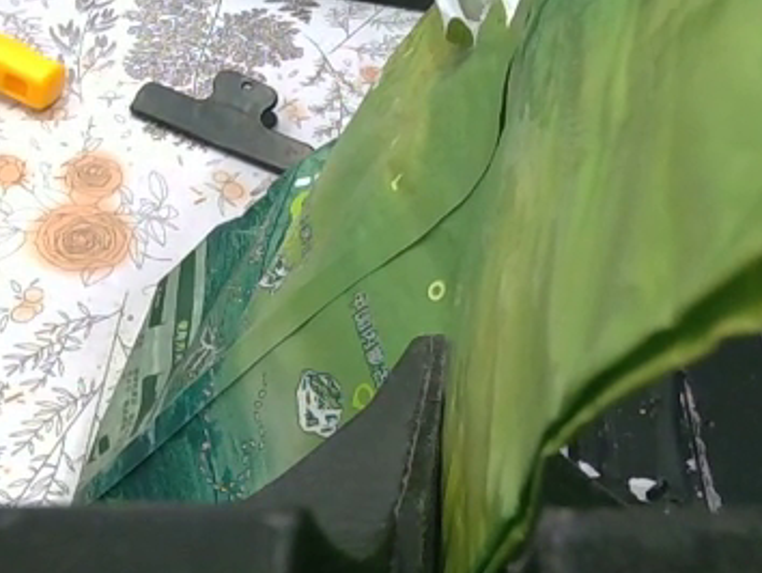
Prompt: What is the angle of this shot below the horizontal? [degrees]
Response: 49°

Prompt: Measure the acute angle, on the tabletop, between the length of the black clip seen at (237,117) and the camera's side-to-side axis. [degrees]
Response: 20°

